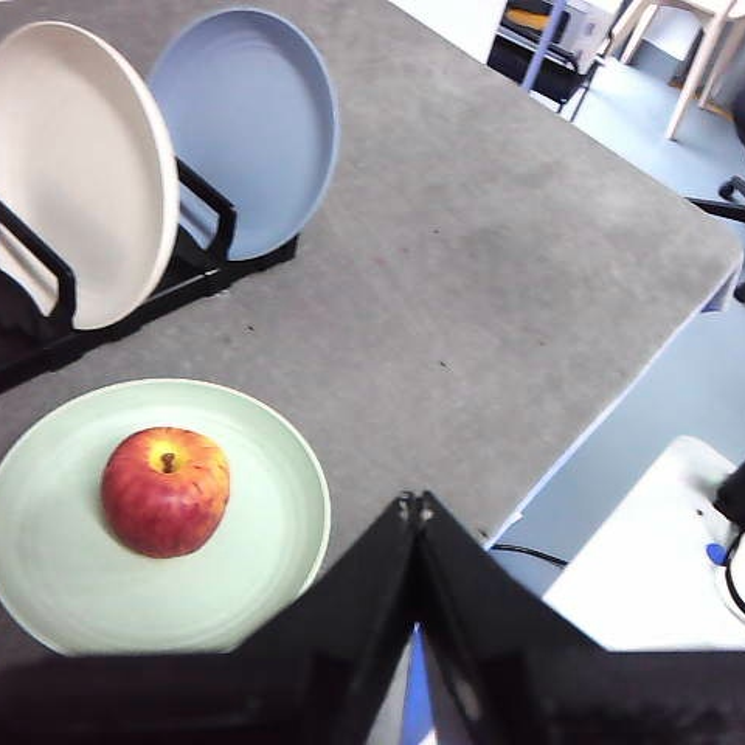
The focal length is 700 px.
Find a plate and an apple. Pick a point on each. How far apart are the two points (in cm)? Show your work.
Plate: pixel (87, 596), depth ≈ 41.0 cm
Apple: pixel (166, 477), depth ≈ 42.3 cm
Gap across the image ≈ 7.9 cm
Depth gap = 42.3 - 41.0 = 1.3 cm
Distance = √(gap across the image² + depth gap²) = √(7.9² + 1.3²) = 8.0 cm
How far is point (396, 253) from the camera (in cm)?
68.4
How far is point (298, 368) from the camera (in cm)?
56.1
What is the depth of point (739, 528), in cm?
57.8
